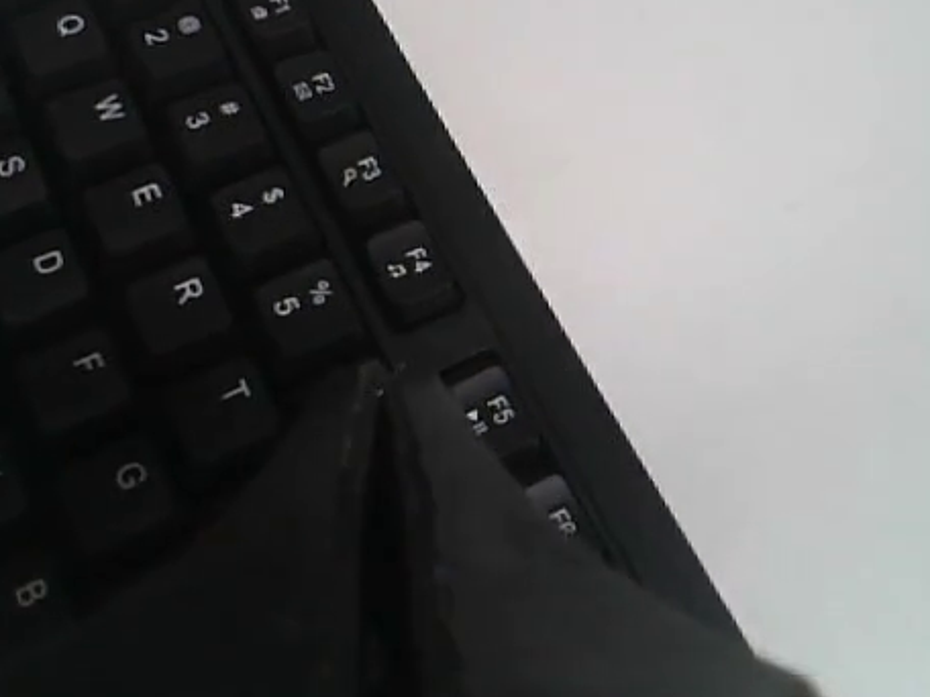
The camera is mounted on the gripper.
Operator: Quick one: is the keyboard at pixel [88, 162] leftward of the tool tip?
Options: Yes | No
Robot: Yes
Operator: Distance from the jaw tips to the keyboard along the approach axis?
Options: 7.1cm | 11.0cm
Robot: 7.1cm
